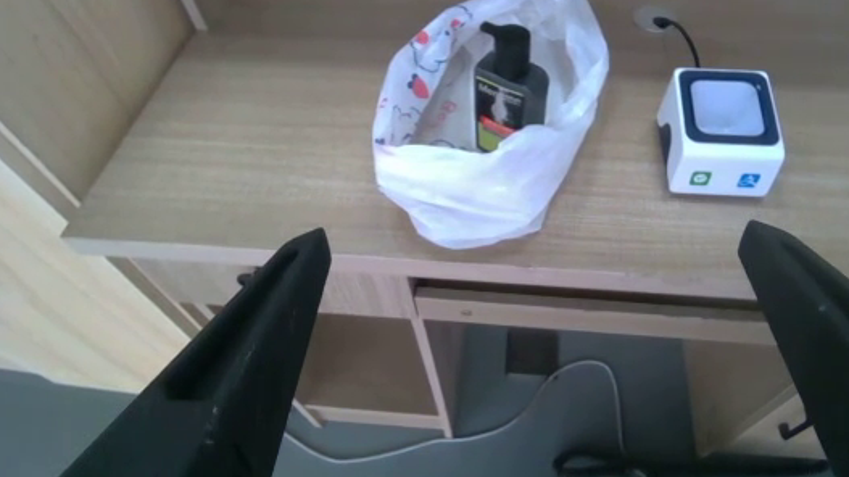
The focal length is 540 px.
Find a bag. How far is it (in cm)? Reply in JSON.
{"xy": [474, 194], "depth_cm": 43.4}
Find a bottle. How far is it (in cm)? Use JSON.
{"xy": [509, 79], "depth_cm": 46.1}
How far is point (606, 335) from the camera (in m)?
1.213
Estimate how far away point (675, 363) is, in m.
1.171
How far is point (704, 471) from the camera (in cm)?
104.0
